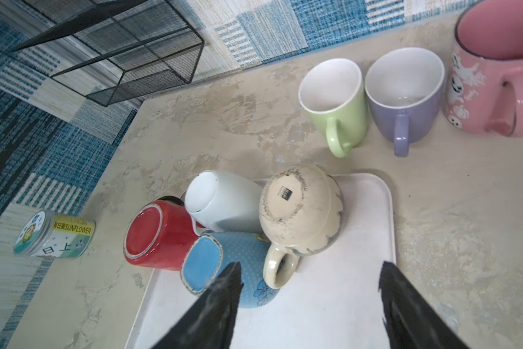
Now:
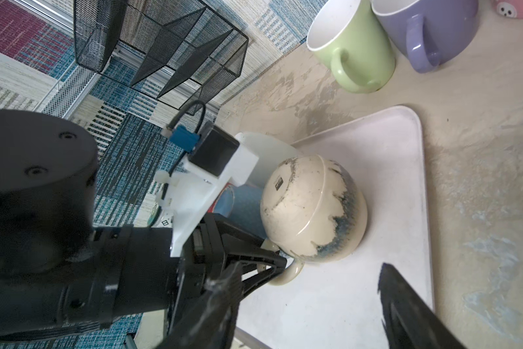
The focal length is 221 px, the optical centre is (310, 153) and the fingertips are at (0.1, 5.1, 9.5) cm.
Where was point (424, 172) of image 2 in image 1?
[394, 238]
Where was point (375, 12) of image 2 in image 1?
[369, 96]
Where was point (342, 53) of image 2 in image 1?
[336, 122]
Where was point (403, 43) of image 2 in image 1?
[389, 129]
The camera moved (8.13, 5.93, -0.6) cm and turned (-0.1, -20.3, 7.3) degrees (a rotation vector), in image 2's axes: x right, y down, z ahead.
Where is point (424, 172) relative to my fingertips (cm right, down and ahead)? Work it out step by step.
In image 1: (394, 238)
Lens distortion: small
Corrected for the turn = (394, 238) rotated by (0.1, 20.3, -7.3) degrees = (517, 239)
Disparity in x = 517 − 424 = 93 px
Pixels from centre = 517 − 310 = 207 px
Depth = (focal length × move right − pixels from centre × move ahead) / disparity = (221 × 8.13 − 207 × (-0.6)) / 93 = (1796.73 − (-124.2)) / 93 = 1920.93 / 93 = 20.7 cm
Right of the camera = (x − centre x) × depth / focal length = (424 − 310) × 20.7 / 221 = 10.7 cm
Down from the camera = (y − centre y) × depth / focal length = (172 − 153) × 20.7 / 221 = 1.8 cm
Offset = (right, down, depth) − fingertips = (10.7, 1.8, 20.7) − (0.1, 5.1, 9.5) = (10.6, -3.3, 11.2) cm
Would the fingertips close on that exact spot? no
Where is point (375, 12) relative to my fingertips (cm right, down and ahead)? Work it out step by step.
In image 1: (369, 96)
Lens distortion: small
Corrected for the turn = (369, 96) rotated by (0.1, 20.3, -7.3) degrees = (456, 72)
Disparity in x = 456 − 375 = 81 px
Pixels from centre = 456 − 310 = 146 px
Depth = (focal length × move right − pixels from centre × move ahead) / disparity = (221 × 8.13 − 146 × (-0.6)) / 81 = (1796.73 − (-87.6)) / 81 = 1884.33 / 81 = 23.3 cm
Right of the camera ≈ 6.9 cm
Down from the camera ≈ -13.8 cm
Offset = (right, down, depth) − fingertips = (6.9, -13.8, 23.3) − (0.1, 5.1, 9.5) = (6.8, -18.9, 13.8) cm
Would the fingertips close on that exact spot? no
